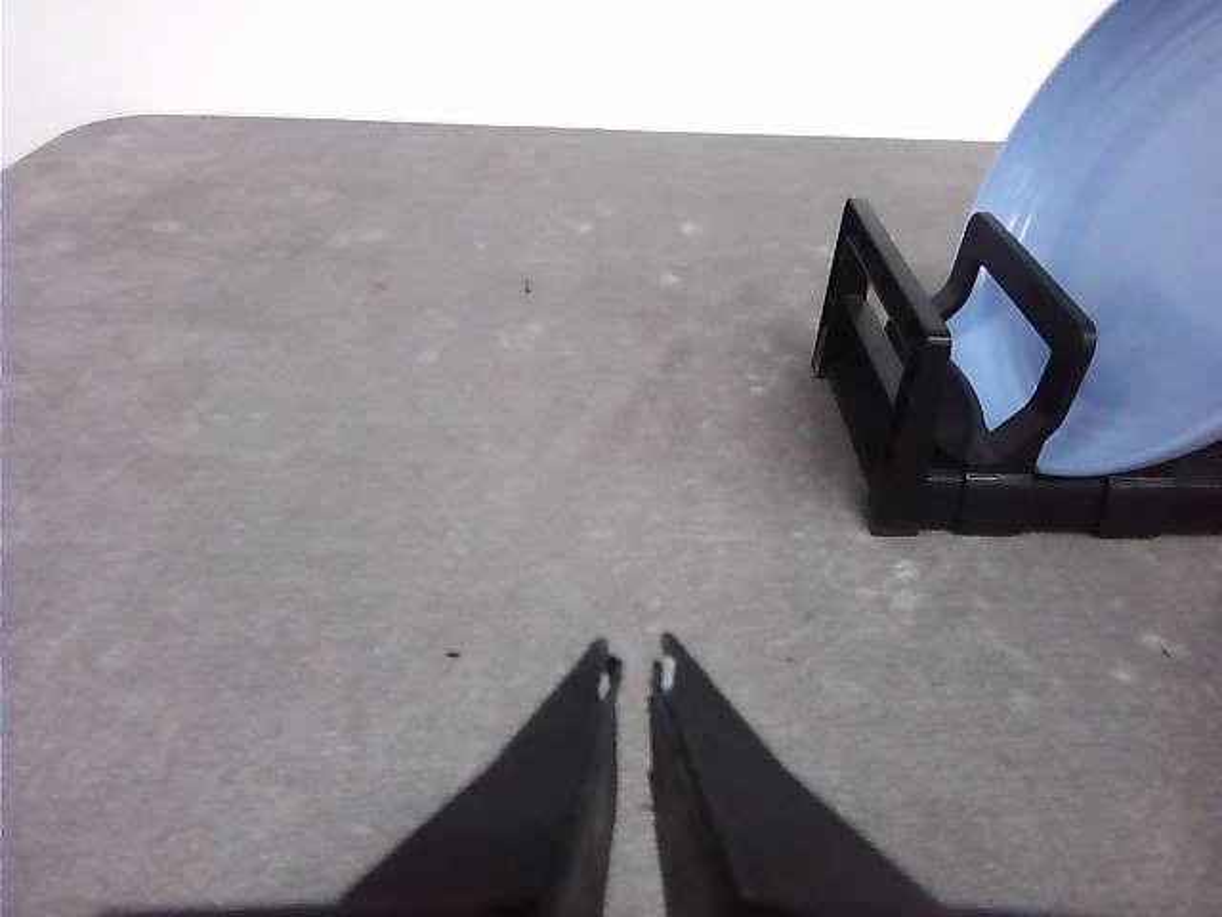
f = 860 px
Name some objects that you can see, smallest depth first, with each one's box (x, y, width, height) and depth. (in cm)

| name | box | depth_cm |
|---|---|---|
| black dish rack | [813, 199, 409, 338] | 29.6 |
| light blue plate | [949, 0, 273, 476] | 36.2 |

